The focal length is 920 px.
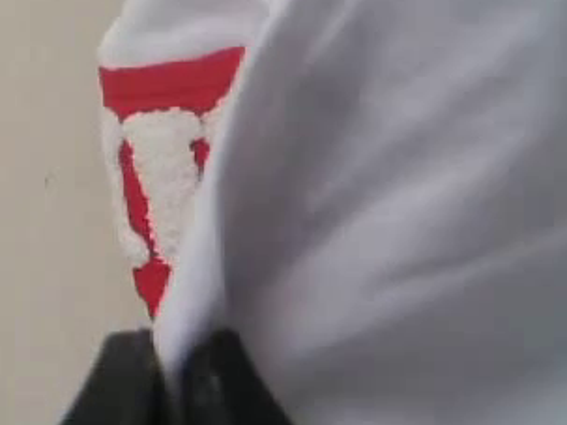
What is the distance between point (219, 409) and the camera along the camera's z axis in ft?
0.312

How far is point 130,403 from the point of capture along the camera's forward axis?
0.313 feet

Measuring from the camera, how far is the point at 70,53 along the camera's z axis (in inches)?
12.14

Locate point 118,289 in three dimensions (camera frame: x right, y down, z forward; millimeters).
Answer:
(-57, 27, 318)

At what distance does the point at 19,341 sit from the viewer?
0.364 meters

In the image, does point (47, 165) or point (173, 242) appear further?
point (47, 165)

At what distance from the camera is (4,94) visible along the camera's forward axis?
33.7cm

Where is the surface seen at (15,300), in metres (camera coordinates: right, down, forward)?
(-0.106, 0.035, 0.360)

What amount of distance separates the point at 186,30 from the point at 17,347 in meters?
0.195

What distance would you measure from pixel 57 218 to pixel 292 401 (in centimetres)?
18.3

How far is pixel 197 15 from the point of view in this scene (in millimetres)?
217

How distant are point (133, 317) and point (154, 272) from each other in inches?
2.94

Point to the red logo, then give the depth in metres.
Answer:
(165, 169), 0.231 metres

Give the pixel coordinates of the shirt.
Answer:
(465, 122)

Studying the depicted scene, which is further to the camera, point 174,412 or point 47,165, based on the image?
point 47,165

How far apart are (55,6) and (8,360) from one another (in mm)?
150

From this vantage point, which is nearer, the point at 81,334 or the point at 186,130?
the point at 186,130

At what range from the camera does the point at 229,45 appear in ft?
0.704

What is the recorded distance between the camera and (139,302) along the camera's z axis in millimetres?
313
